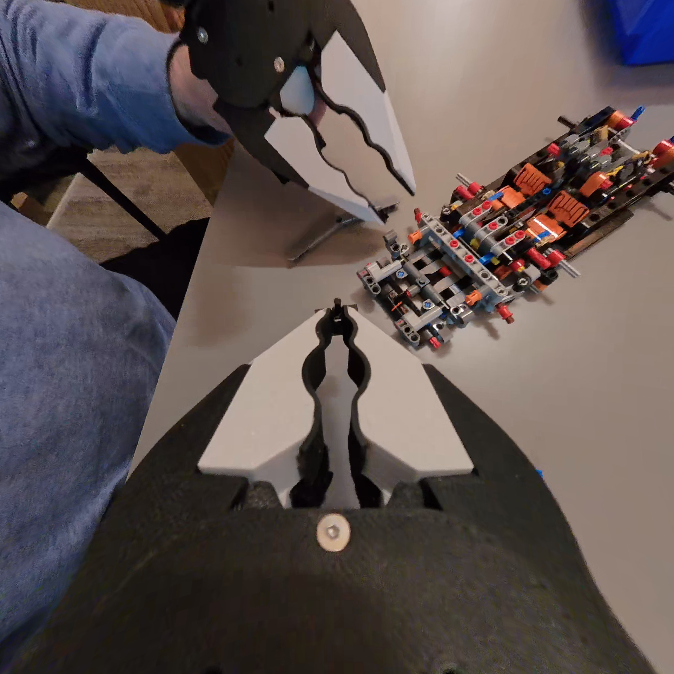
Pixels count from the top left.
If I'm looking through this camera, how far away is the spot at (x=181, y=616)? approximately 40 millimeters
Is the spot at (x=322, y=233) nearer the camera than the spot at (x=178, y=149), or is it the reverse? the spot at (x=322, y=233)
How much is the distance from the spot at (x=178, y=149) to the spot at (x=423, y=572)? approximately 780 millimeters
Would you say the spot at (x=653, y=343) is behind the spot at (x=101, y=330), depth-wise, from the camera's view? no
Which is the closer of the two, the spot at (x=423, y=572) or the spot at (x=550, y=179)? the spot at (x=423, y=572)
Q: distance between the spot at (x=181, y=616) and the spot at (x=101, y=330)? approximately 246 millimeters
